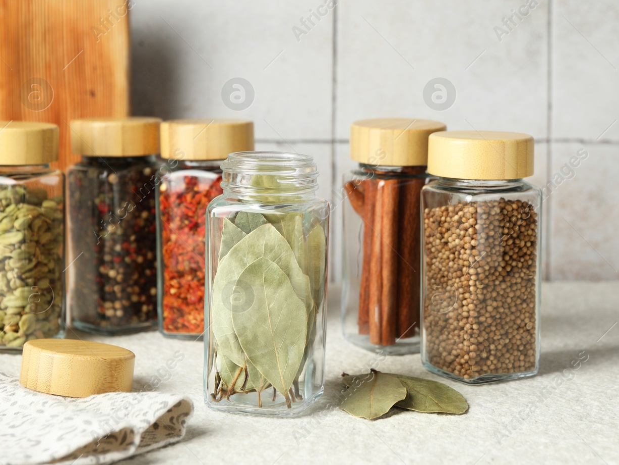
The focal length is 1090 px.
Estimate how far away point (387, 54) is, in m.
0.602
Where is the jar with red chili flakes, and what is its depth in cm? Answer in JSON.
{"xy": [189, 213], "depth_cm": 49.7}
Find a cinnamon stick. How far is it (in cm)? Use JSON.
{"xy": [390, 260], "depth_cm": 48.6}
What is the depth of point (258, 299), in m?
0.419
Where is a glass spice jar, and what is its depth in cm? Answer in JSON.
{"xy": [265, 285], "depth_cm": 41.9}
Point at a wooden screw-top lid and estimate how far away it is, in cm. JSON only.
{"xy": [75, 367], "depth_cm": 42.8}
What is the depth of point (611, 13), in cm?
60.1
